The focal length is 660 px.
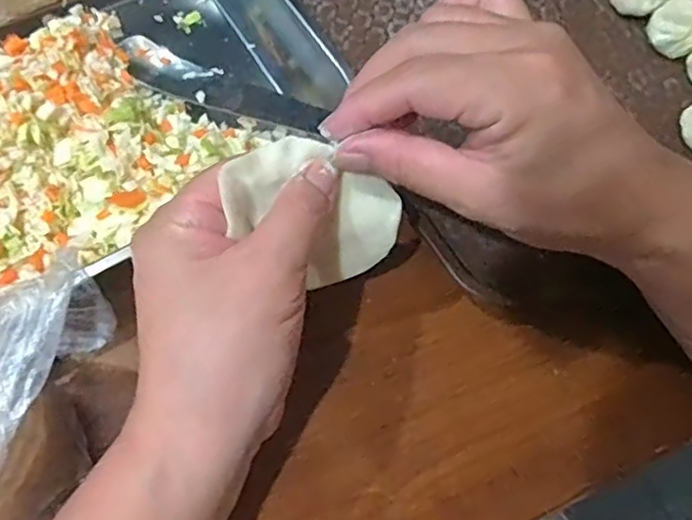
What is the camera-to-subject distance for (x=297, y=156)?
0.254 metres

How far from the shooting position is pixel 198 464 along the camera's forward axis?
21.4 centimetres

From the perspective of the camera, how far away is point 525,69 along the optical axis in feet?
0.684

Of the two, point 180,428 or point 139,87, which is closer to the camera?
point 180,428

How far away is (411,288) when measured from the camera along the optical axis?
0.327 meters

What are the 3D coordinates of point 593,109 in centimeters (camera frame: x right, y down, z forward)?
(8.0, -5.0, 21.8)

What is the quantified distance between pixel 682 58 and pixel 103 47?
0.333m

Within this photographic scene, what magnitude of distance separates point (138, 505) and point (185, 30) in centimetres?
26.1

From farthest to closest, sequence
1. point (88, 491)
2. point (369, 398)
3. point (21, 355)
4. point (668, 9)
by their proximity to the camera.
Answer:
point (668, 9) > point (369, 398) > point (88, 491) > point (21, 355)

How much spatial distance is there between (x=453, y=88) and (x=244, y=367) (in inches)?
4.53

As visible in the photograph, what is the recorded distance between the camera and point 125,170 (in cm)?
30.0

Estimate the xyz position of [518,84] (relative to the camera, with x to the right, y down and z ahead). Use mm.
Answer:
(54, -56, 208)

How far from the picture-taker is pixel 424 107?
225 mm

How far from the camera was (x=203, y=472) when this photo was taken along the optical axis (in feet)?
0.704

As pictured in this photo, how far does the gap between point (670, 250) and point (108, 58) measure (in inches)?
10.98

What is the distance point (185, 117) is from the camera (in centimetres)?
33.5

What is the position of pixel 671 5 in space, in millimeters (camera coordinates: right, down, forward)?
(188, -149, 386)

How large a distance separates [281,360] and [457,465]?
11.8 cm

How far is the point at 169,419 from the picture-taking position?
0.214 metres

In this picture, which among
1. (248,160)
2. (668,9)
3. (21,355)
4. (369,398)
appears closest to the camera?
(21,355)

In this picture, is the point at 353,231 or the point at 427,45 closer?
the point at 427,45

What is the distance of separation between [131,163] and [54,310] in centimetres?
11.3

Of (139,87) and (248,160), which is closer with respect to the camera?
(248,160)
